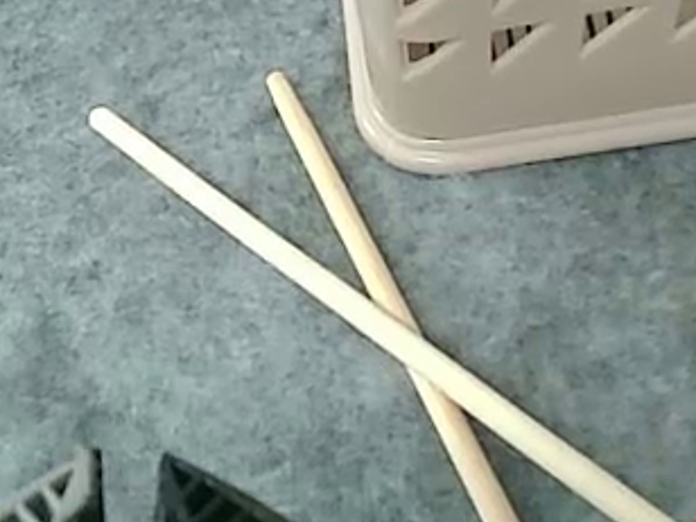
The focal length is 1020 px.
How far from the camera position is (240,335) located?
0.648 ft

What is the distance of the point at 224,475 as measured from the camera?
18.4 cm

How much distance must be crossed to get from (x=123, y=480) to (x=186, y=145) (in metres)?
0.08

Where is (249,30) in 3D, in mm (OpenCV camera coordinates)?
(-23, -53, 236)

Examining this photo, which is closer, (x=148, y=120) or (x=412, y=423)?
(x=412, y=423)

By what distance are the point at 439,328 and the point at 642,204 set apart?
0.04m

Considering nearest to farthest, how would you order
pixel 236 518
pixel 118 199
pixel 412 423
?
pixel 236 518, pixel 412 423, pixel 118 199

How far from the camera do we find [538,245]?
7.84 inches

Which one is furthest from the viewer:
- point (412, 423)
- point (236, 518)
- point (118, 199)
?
point (118, 199)

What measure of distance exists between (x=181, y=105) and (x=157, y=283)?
4.6cm

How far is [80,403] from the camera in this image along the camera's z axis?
19.4 centimetres

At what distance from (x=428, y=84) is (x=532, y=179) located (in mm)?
30

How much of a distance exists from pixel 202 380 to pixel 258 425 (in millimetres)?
15

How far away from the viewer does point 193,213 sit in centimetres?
21.3

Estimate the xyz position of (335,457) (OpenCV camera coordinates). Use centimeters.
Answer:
(-0.2, 3.5, 18.3)

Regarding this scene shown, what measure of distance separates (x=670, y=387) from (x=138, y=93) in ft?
0.42

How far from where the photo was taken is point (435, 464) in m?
0.18

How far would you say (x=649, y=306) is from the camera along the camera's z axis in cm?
19.0

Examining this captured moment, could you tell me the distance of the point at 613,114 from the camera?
0.667 feet

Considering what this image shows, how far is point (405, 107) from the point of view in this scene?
0.653ft

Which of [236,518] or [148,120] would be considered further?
[148,120]

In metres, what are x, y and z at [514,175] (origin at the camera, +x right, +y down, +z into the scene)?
(0.032, -0.017, 0.208)

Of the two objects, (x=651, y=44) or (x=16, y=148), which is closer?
(x=651, y=44)
